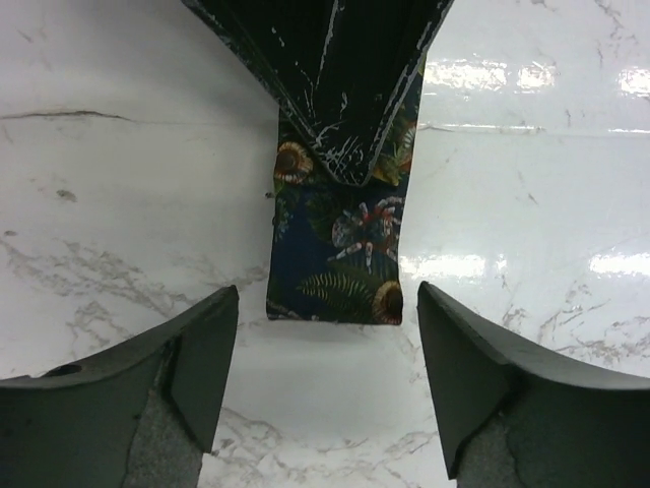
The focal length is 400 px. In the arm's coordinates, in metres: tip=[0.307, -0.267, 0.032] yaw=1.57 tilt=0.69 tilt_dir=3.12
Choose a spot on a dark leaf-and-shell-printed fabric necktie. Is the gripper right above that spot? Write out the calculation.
Dark leaf-and-shell-printed fabric necktie: pixel (335, 269)
Where the gripper would land: (326, 295)
Gap right in the image ≈ 0.003 m
Gap up in the image ≈ 0.013 m
Image right, in the arm's axes = (cos(yaw), sin(yaw)) = (cos(1.57), sin(1.57)) = (0.001, 1.000)
Image up, in the arm's axes = (-sin(yaw), cos(yaw)) = (-1.000, 0.001)
Move = gap right × image right + gap up × image up = 0.003 × (0.001, 1.000) + 0.013 × (-1.000, 0.001) = (-0.013, 0.003) m
New position = tip + move = (0.307, -0.267) + (-0.013, 0.003) = (0.294, -0.264) m
Length of the move = √((-0.013)² + 0.003²) = 0.013 m
Lined up (within 0.02 m)? 0.013 < 0.02, so yes
